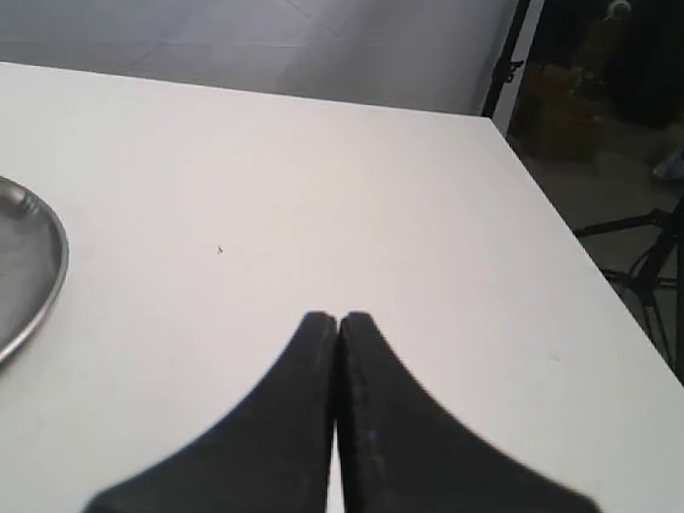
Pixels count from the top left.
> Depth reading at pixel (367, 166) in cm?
56.7cm
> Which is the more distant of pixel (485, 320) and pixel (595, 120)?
Pixel (595, 120)
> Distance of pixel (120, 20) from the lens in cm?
100.0cm
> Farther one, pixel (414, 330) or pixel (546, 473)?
Pixel (414, 330)
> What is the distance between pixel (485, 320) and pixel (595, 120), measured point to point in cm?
262.7cm
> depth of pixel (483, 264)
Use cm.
47.1cm
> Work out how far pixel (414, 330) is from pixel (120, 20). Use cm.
86.3cm
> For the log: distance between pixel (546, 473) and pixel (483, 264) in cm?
17.9cm
